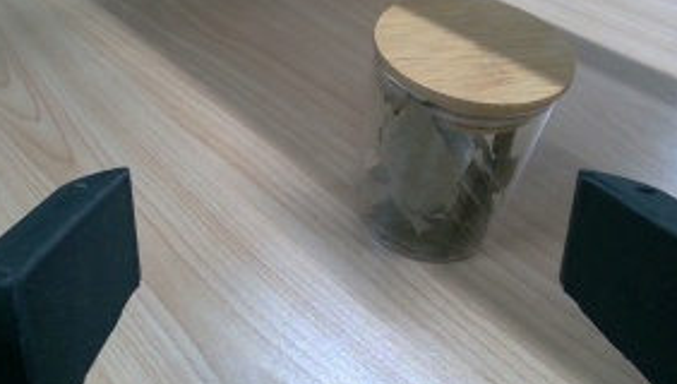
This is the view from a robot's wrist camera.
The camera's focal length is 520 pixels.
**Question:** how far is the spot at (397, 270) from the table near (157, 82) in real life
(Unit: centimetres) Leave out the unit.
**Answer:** 17.1

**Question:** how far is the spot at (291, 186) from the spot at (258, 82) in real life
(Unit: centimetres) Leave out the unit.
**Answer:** 8.1

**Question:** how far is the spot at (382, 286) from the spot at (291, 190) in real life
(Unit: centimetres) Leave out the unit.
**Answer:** 6.2

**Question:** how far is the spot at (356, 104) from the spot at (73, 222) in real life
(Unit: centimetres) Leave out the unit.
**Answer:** 22.7

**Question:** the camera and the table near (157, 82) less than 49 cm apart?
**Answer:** Yes

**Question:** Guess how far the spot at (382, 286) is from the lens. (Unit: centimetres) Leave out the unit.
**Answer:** 21.1

